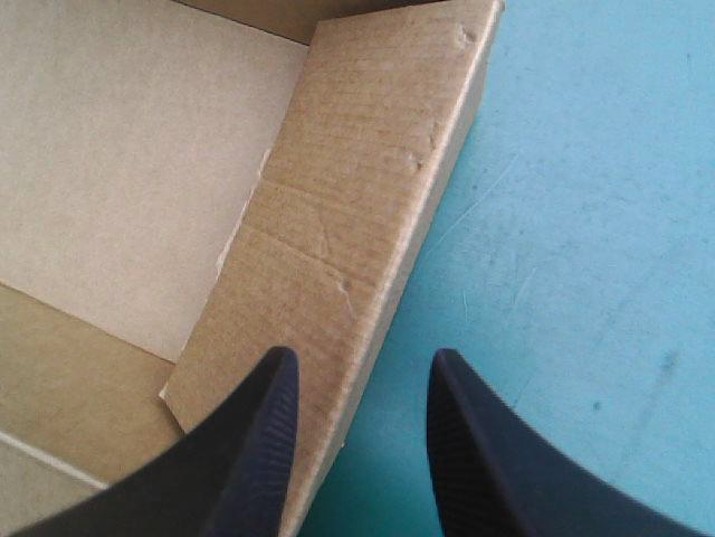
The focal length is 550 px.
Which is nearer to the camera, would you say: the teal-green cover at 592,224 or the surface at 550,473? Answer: surface at 550,473
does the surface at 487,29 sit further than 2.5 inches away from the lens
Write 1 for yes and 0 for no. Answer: 1
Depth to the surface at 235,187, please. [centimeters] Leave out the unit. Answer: 27.9
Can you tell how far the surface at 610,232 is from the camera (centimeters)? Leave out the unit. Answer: 26.1
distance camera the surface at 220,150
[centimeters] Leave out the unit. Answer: 28.2
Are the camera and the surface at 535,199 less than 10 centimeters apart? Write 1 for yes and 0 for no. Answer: 0
